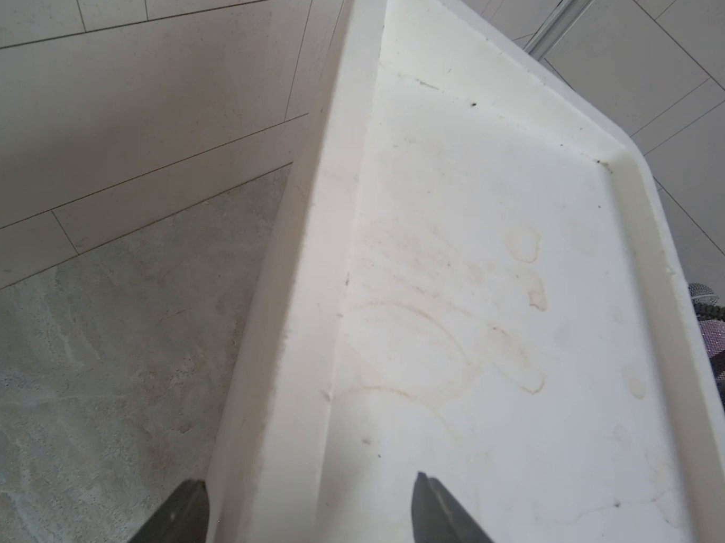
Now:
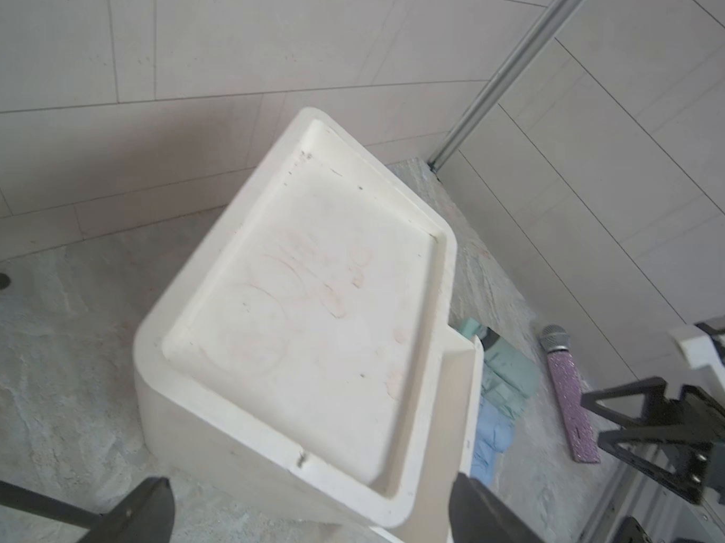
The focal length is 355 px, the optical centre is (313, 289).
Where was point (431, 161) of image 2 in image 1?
hidden
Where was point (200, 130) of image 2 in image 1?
[222, 68]
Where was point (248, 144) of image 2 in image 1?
[290, 85]
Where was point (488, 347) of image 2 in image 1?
hidden
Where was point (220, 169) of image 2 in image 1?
[252, 127]
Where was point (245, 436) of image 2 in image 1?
out of view
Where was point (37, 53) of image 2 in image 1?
out of view
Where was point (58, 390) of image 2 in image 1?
[75, 482]
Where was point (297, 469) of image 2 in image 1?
out of view
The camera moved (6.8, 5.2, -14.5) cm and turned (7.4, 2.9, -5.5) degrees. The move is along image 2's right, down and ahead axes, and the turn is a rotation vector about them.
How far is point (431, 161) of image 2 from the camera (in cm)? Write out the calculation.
Match in image 1: hidden, so can't triangulate
Estimated depth ~ 90.1 cm
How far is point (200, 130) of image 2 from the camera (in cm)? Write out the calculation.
Match in image 1: (222, 68)
Lens distortion: small, but non-square pixels can throw off triangulation
Estimated depth ~ 43.9 cm
